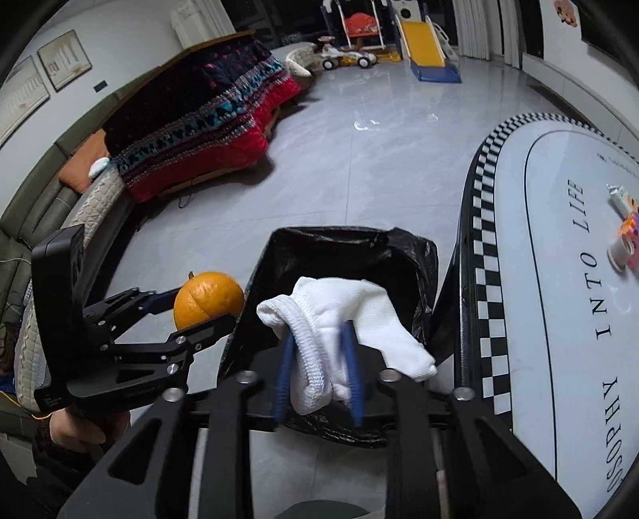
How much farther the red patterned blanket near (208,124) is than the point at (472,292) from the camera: 66.1 cm.
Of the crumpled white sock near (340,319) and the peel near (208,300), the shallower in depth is the crumpled white sock.
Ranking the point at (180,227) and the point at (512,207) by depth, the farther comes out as the point at (180,227).
